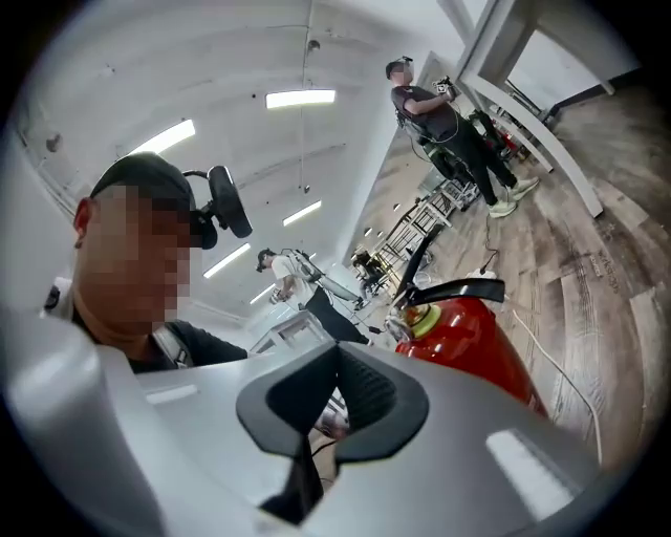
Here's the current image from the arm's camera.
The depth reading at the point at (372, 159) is 351 centimetres.
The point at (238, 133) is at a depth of 190 centimetres.
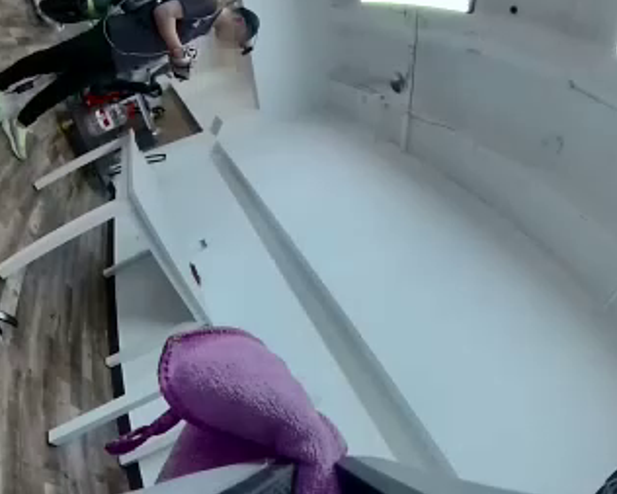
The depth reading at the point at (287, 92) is 384 centimetres.
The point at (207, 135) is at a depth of 385 centimetres.
